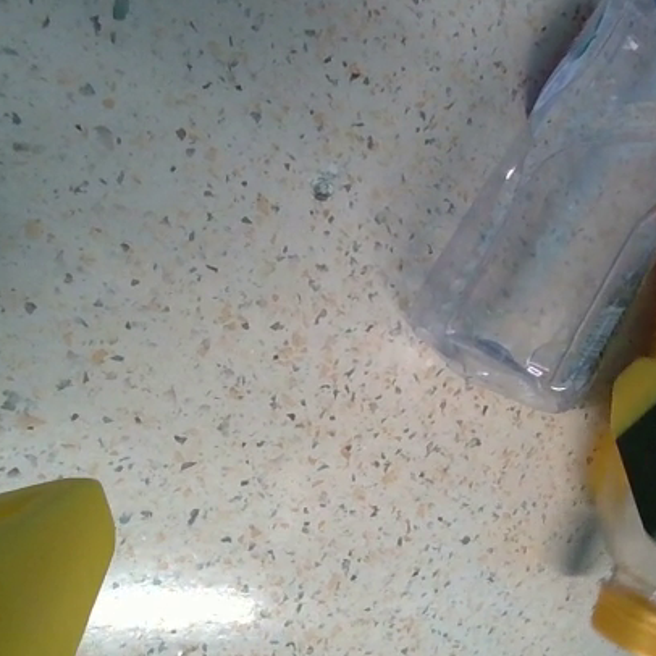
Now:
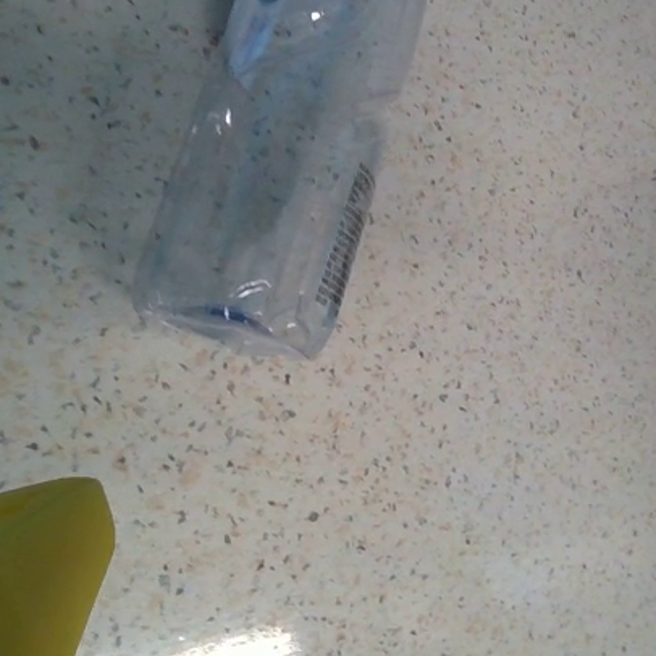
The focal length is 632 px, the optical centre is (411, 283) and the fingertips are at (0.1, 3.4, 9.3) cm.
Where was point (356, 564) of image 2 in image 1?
[482, 593]
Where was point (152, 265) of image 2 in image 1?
[421, 278]
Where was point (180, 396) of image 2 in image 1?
[405, 402]
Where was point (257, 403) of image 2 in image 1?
[457, 425]
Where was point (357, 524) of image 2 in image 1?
[494, 557]
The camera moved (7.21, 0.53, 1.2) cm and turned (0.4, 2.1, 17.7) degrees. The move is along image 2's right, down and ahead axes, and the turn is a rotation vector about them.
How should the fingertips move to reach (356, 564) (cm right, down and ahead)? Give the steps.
Same point in image 1: (482, 593)
Lens distortion: small
With the camera's turn undone = (482, 593) rotated by (-0.4, -2.1, -17.7) degrees = (550, 564)
Parallax in x = 550 − 356 = 194 px
Pixels from centre = 550 − 411 = 139 px
Depth = (focal length × move right − pixels from centre × move ahead) ÷ parallax = (632 × 7.21 − 139 × 1.2) ÷ 194 = (4556.72 − 166.8) ÷ 194 = 4389.92 ÷ 194 = 22.6 cm
Right of the camera = (x − centre x) × depth ÷ focal length = (356 − 411) × 22.6 ÷ 632 = -2.0 cm
Down from the camera = (y − centre y) × depth ÷ focal length = (564 − 283) × 22.6 ÷ 632 = 10.0 cm
From the fingertips = (right, down, depth) − fingertips = (-2.0, 10.0, 22.6) − (0.1, 3.4, 9.3) = (-2.1, 6.6, 13.3) cm
Between the fingers? no
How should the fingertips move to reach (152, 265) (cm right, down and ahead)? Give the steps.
Same point in image 1: (421, 278)
Lens distortion: small
With the camera's turn undone = (421, 278) rotated by (-0.4, -2.1, -17.7) degrees = (397, 283)
Parallax in x = 397 − 152 = 245 px
Pixels from centre = 397 − 411 = -14 px
Depth = (focal length × move right − pixels from centre × move ahead) ÷ parallax = (632 × 7.21 − (-14) × 1.2) ÷ 245 = (4556.72 − (-16.8)) ÷ 245 = 4573.52 ÷ 245 = 18.7 cm
Right of the camera = (x − centre x) × depth ÷ focal length = (152 − 411) × 18.7 ÷ 632 = -7.7 cm
Down from the camera = (y − centre y) × depth ÷ focal length = (265 − 283) × 18.7 ÷ 632 = -0.5 cm
From the fingertips = (right, down, depth) − fingertips = (-7.7, -0.5, 18.7) − (0.1, 3.4, 9.3) = (-7.8, -3.9, 9.4) cm
Between the fingers? no
